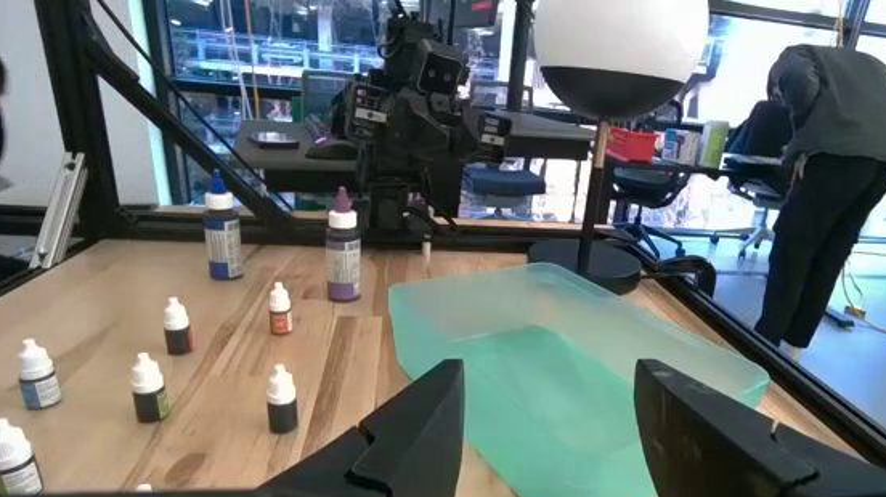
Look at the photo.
offset from gripper axis to the white cap at (x=10, y=451)	Left 271 mm; down 119 mm
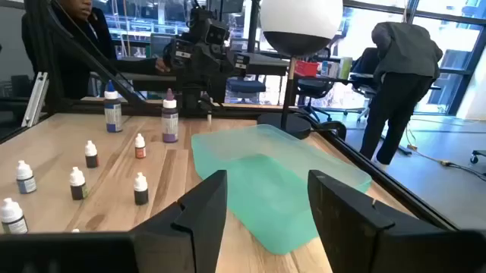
offset from gripper axis to the white cap at (x=12, y=213)	Left 271 mm; down 119 mm
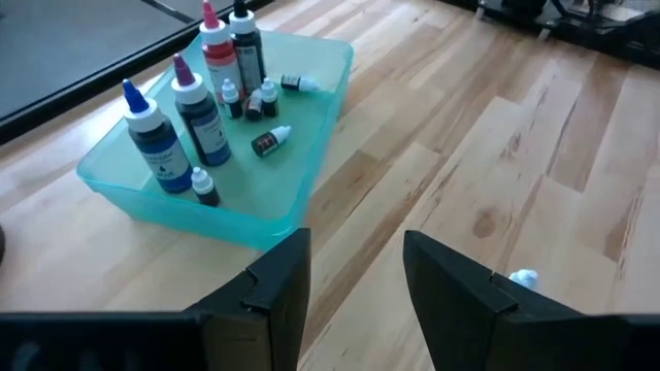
offset from gripper axis to the dark bottle at (x=245, y=35)	Left 105 mm; up 88 mm
